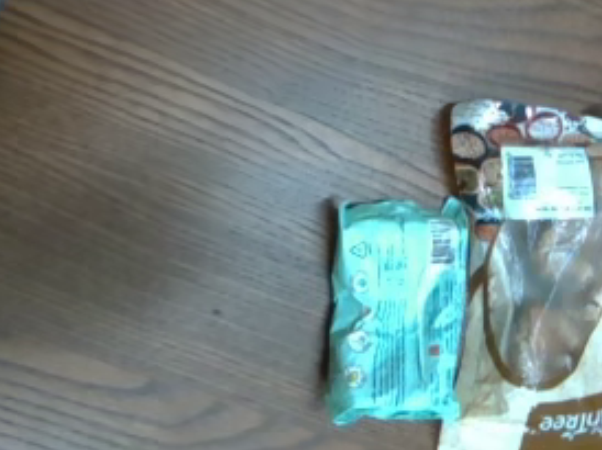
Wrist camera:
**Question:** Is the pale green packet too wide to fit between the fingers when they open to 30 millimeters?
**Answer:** Yep

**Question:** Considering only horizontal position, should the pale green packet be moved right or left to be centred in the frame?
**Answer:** left

